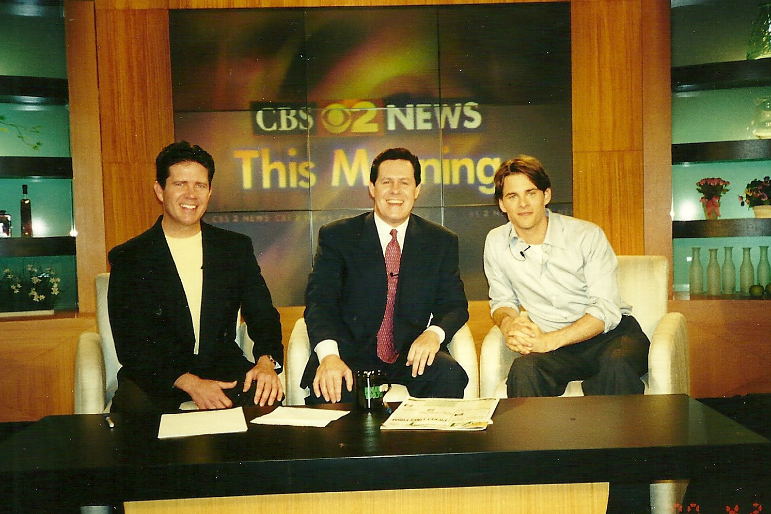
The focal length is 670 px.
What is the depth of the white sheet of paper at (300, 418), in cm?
175.4
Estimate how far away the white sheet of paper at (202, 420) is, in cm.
171.5
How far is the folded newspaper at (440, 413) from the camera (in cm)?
172.2
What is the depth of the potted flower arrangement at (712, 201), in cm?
377.1
